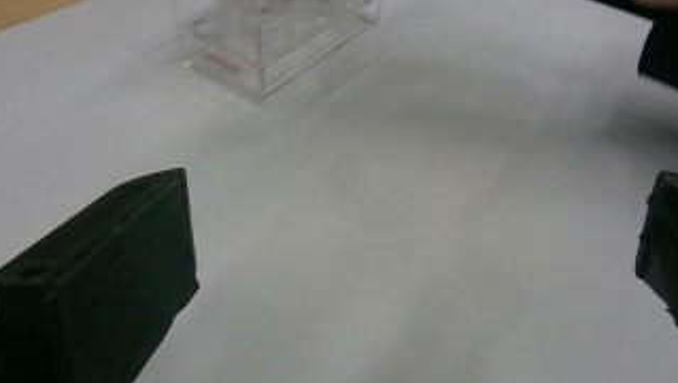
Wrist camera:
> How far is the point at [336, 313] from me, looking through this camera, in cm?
About 22.7 centimeters from the camera.
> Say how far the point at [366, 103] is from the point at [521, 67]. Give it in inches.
Looks like 5.9 inches.
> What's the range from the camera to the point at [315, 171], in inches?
I'd say 11.4 inches.
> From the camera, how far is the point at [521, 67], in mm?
About 382 millimeters from the camera.
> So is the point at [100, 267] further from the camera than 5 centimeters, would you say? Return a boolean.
true
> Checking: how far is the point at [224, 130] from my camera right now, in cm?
Roughly 30.8 centimeters from the viewpoint.
